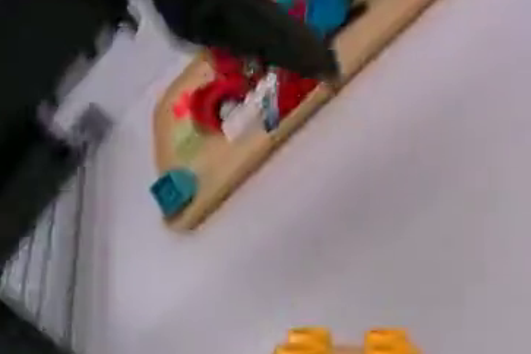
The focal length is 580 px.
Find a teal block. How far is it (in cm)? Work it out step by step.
Pixel: (173, 192)
Opposite edges: (158, 206), (192, 172)
Span in pixels = sqrt((192 - 158)^2 + (206 - 172)^2) = 48 px
Actual span: about 4.3 cm
Distance = focal length * actual span / span in pixels = 580 * 4.3 / 48 = 52.0 cm
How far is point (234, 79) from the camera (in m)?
0.54
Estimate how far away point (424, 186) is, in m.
0.35
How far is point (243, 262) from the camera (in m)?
0.43
